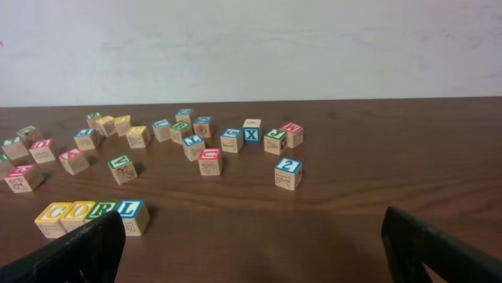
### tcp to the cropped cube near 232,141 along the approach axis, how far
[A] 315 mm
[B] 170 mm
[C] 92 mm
[A]

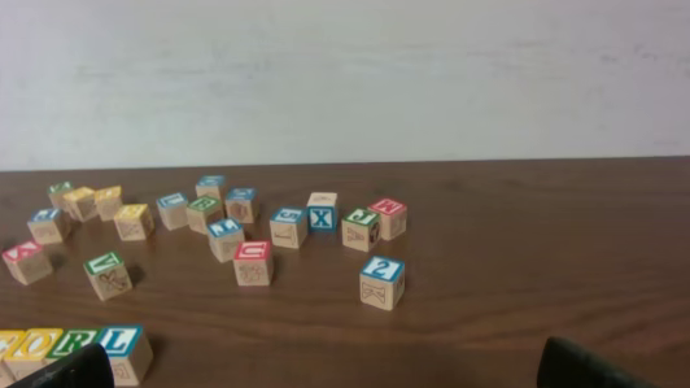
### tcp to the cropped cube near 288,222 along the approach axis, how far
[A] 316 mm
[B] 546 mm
[A]

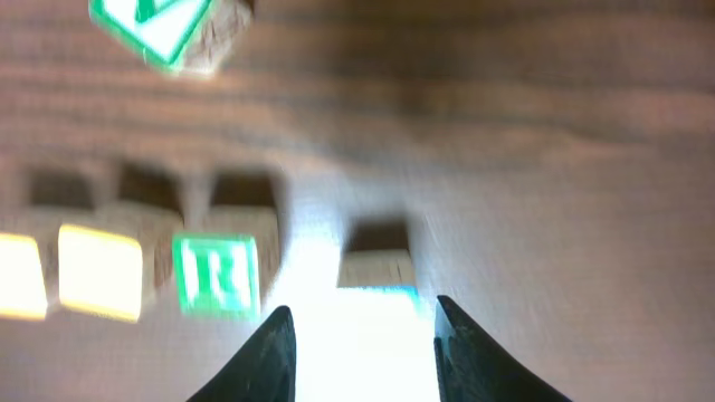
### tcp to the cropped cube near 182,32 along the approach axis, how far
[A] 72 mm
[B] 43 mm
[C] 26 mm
[B]

